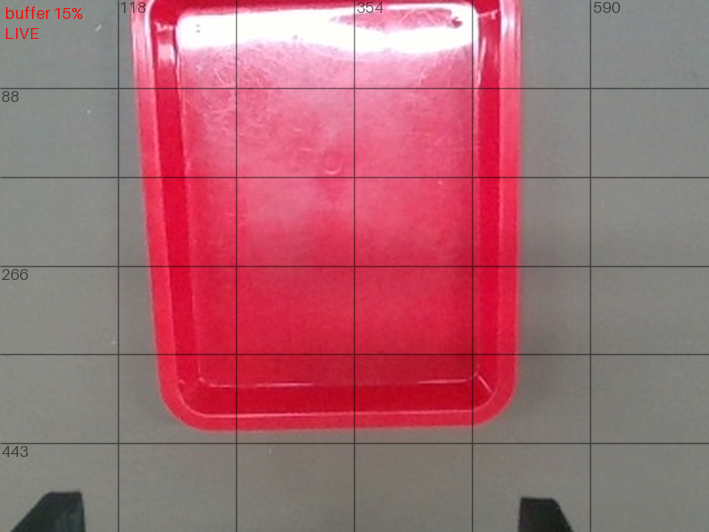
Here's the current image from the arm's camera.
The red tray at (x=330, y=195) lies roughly 15.6 in from the fingertips.
